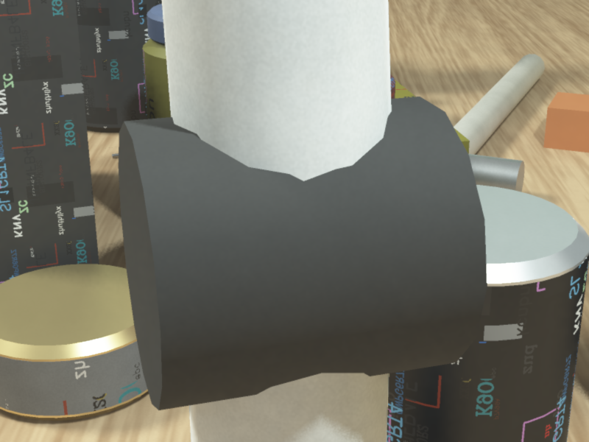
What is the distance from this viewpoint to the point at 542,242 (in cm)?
28.7

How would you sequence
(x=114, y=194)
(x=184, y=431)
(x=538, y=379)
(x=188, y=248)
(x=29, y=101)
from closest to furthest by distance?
(x=188, y=248) → (x=538, y=379) → (x=184, y=431) → (x=29, y=101) → (x=114, y=194)

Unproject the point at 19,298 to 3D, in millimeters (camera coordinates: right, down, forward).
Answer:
(-120, 34, 421)

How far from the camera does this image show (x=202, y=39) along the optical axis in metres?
0.174

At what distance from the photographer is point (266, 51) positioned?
0.559 ft

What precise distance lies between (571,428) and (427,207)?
243 millimetres

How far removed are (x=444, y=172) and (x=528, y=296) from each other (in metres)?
0.105

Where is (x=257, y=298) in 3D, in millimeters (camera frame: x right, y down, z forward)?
(-7, 14, 171)

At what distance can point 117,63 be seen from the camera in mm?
740

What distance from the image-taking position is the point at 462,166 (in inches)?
7.22

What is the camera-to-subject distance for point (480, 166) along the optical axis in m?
0.616

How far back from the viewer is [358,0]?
6.88 inches

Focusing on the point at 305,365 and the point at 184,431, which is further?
the point at 184,431

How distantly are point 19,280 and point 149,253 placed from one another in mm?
287

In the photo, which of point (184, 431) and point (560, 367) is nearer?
point (560, 367)

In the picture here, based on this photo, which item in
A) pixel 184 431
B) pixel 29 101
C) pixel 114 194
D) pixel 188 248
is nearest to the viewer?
pixel 188 248

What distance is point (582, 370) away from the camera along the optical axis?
1.411 feet

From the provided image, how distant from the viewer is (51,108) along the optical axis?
438mm

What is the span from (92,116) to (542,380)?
538mm

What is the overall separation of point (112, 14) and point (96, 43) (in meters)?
0.026

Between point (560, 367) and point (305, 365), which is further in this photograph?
point (560, 367)

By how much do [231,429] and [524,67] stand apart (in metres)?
0.718

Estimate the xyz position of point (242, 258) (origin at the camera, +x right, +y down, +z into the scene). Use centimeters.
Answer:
(-0.9, 0.7, 16.9)
